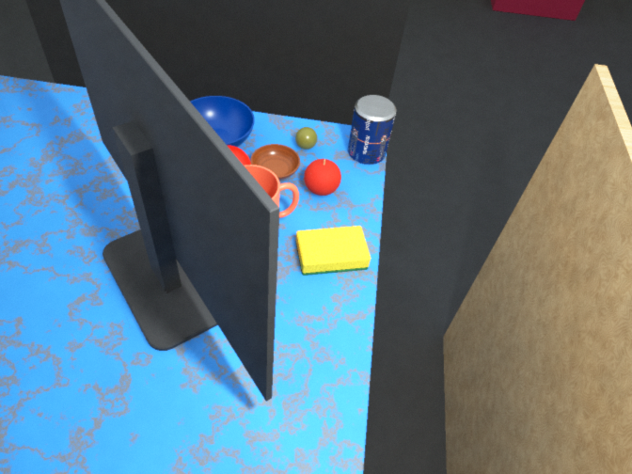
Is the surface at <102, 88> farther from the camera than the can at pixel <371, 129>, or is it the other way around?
can at pixel <371, 129>
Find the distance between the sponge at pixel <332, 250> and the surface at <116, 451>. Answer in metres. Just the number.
0.407
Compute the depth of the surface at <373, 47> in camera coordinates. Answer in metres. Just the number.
1.226
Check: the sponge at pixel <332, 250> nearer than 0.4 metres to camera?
No
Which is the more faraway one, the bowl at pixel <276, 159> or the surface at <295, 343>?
bowl at pixel <276, 159>
